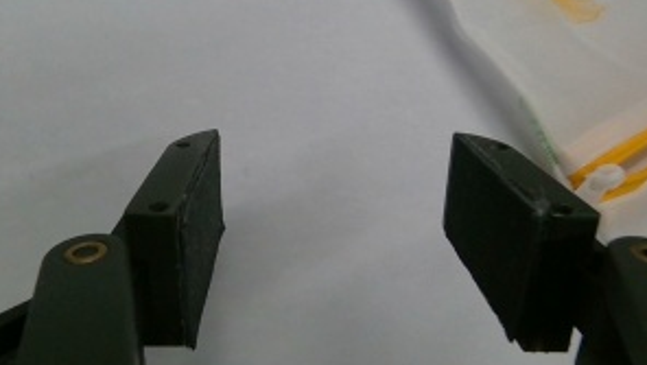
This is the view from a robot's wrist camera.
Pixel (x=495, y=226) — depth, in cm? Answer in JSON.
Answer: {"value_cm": 8.6}
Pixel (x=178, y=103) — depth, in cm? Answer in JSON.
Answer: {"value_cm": 14.5}
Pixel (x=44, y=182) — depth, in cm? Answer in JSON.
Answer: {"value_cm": 12.2}
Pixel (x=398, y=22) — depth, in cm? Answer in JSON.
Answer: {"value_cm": 18.5}
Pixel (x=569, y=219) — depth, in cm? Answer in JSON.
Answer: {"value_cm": 7.3}
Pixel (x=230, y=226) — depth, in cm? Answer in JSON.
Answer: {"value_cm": 13.4}
